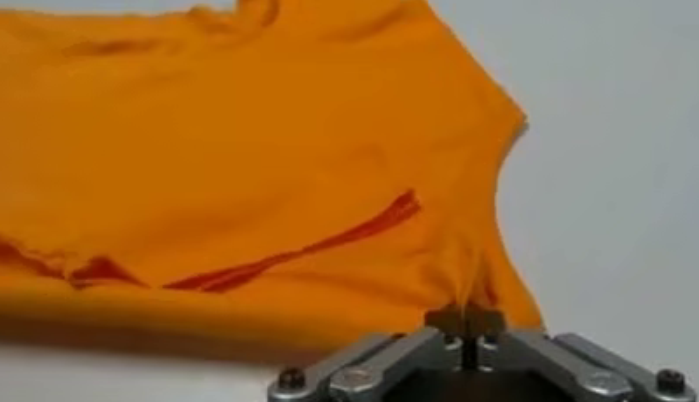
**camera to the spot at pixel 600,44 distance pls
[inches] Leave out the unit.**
15.5

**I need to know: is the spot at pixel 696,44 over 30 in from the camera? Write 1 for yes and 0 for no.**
0

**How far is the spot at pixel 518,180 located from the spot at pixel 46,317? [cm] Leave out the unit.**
23.1

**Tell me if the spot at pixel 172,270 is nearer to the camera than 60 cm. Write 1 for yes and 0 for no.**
1

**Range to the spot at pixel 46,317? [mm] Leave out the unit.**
267

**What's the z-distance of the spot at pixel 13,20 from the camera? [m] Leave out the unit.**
0.494

